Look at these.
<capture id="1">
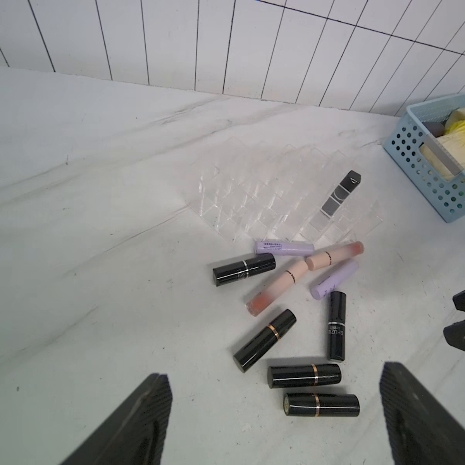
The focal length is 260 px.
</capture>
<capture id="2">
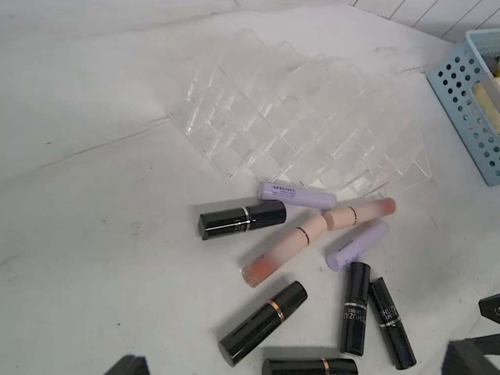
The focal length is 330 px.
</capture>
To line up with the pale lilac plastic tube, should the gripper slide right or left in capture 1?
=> Right
